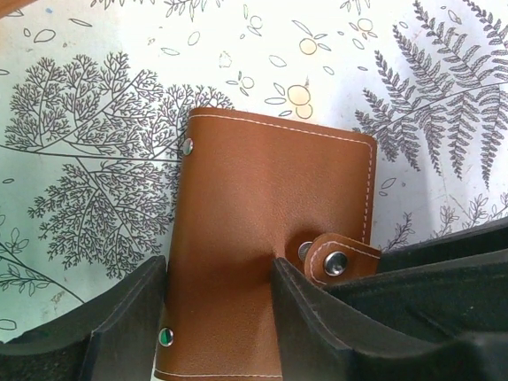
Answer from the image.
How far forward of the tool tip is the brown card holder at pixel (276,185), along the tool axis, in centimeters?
approximately 2.6cm
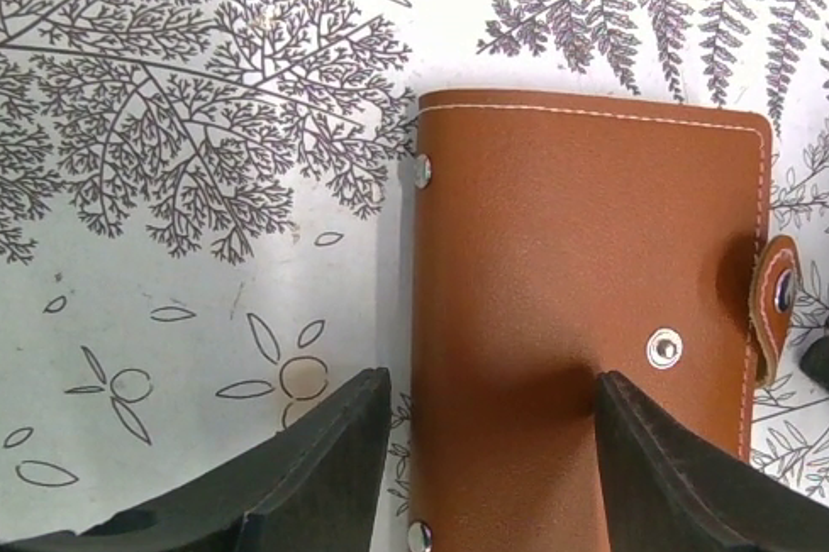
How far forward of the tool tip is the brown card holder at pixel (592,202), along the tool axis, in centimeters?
approximately 2.9cm
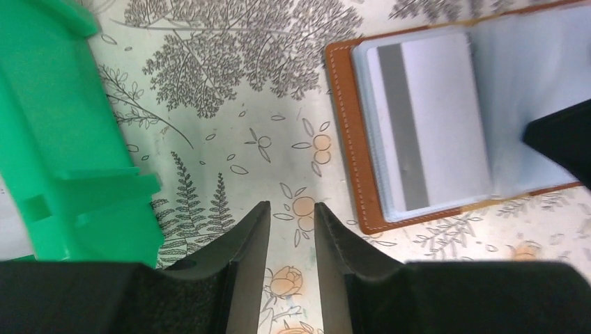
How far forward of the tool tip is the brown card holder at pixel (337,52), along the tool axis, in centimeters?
approximately 6.8cm
